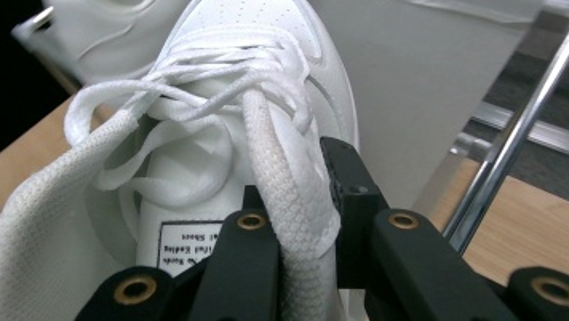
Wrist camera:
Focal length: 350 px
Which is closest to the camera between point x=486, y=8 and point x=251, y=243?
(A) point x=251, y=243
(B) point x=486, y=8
A
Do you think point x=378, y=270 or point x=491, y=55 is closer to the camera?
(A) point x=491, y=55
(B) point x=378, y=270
B
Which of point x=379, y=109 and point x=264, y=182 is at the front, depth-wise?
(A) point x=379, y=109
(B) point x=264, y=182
B
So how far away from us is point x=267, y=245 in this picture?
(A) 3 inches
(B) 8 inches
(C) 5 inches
A
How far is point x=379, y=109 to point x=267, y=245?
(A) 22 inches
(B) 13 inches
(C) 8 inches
C
